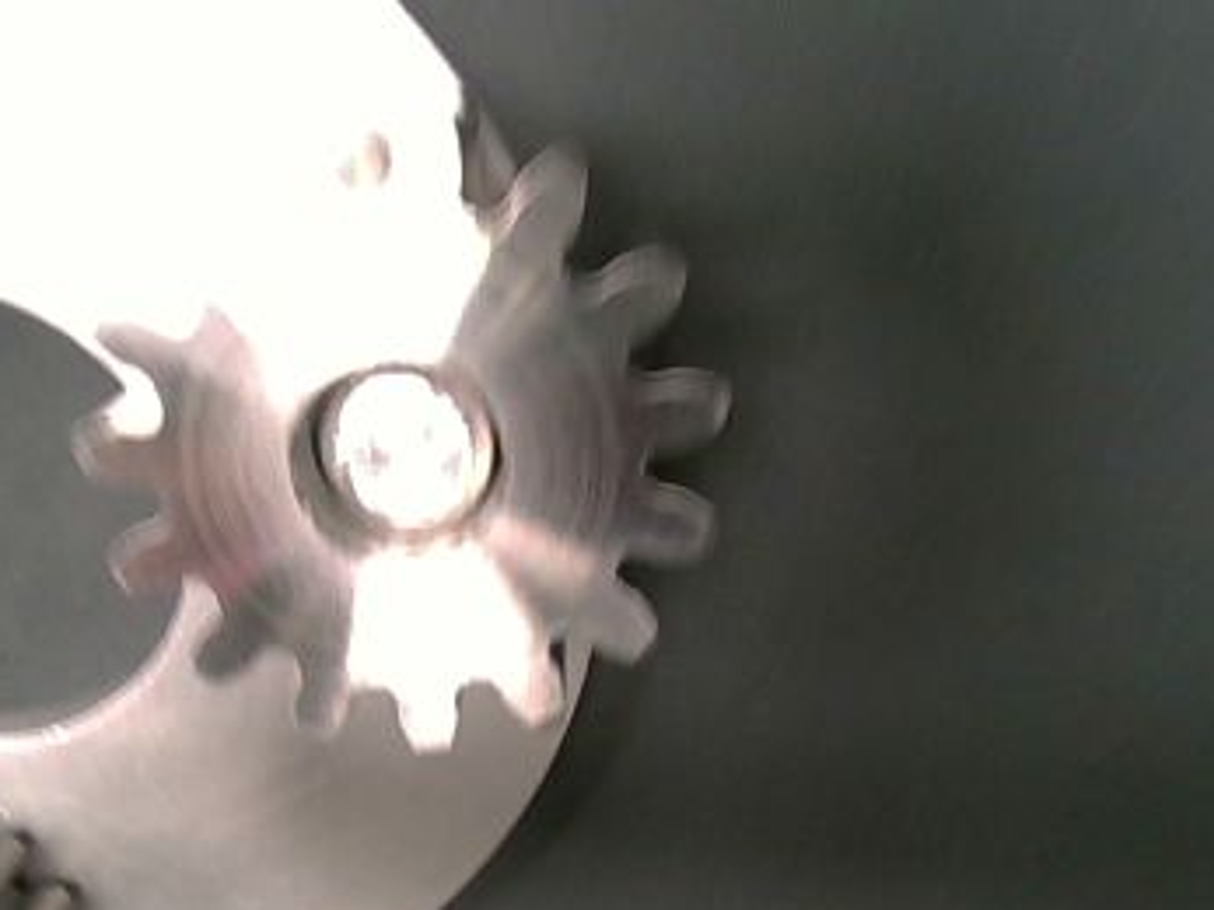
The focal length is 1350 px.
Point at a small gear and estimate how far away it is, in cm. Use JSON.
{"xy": [421, 530], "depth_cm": 10.9}
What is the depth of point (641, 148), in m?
0.130
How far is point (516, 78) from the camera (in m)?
0.128
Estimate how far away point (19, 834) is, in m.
0.157
